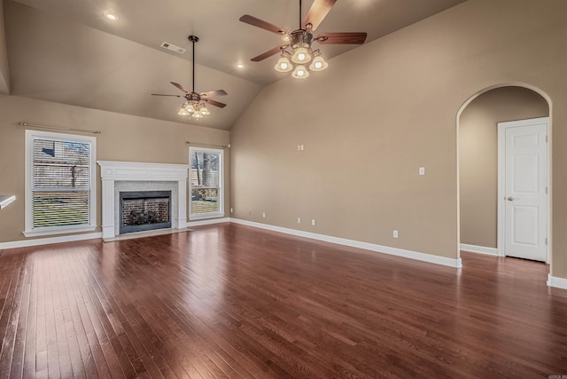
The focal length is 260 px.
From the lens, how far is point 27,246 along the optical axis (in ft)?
16.8

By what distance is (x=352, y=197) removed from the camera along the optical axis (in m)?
5.04

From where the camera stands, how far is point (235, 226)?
742cm

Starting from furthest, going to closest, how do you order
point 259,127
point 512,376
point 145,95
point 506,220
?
point 259,127 > point 145,95 > point 506,220 > point 512,376

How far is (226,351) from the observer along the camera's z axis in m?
1.95

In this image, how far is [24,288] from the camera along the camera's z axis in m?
3.12

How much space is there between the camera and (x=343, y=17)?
3.90 metres

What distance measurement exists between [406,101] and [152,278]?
15.5 feet

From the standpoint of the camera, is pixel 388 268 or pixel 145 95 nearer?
pixel 388 268

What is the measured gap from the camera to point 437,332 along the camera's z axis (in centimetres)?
218

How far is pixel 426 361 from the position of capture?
183 centimetres

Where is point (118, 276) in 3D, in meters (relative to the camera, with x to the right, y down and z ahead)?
(-2.28, 1.20, 3.52)

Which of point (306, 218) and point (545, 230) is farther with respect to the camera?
point (306, 218)

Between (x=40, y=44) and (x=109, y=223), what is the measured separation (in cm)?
361

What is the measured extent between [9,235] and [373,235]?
702 cm

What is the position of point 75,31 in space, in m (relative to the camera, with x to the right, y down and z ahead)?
(-3.42, -2.59, 4.20)

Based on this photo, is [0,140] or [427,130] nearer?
[427,130]

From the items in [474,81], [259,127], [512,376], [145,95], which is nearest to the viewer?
[512,376]

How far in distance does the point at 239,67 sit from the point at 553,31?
5.07 m

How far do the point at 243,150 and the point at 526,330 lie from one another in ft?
22.9

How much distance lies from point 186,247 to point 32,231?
10.4ft

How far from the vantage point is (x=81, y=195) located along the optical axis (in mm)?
5793

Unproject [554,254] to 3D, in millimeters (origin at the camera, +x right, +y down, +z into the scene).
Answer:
(3275, 782, 3086)
